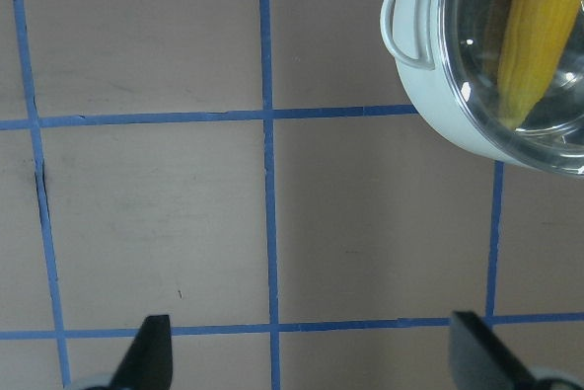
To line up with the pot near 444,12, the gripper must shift right.
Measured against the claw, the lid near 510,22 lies right.
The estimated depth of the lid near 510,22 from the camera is 38.3cm.
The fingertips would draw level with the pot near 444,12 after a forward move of 17.6cm.
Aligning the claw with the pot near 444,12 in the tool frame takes 11.0cm right and 14.3cm up.
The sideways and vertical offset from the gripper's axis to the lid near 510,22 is 18.9cm right and 14.9cm up.
